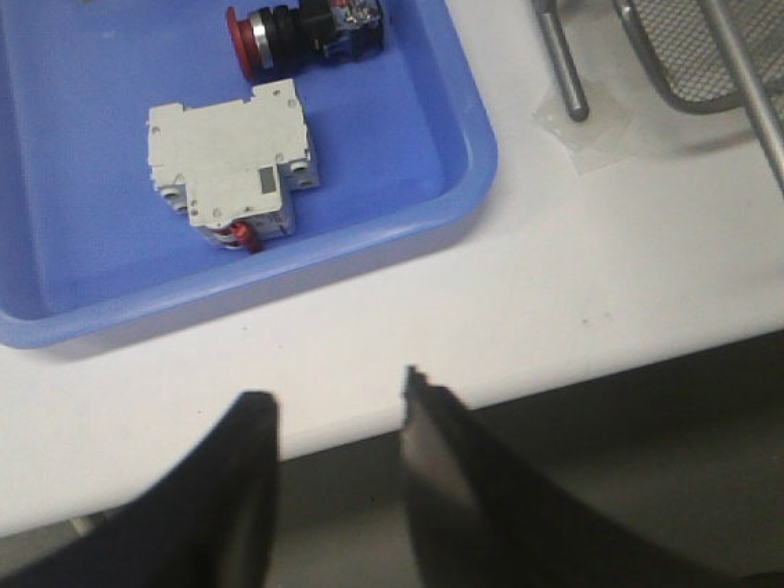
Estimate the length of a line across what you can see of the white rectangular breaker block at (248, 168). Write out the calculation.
Actual span ≈ 7.5 cm
Edge pixels: (155, 188), (315, 154)
Apparent span = √((315 - 155)² + (188 - 154)²) = 164 px
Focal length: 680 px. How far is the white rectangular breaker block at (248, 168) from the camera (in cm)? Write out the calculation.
Depth = focal length · actual span / apparent span = 680 · 7.5 / 164 = 31.1 cm
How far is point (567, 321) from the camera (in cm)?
31.4
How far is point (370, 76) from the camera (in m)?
0.356
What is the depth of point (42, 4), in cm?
39.4
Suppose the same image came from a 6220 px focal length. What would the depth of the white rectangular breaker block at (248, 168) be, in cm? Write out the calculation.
Depth = focal length · actual span / apparent span = 6220 · 7.5 / 164 = 284.5 cm
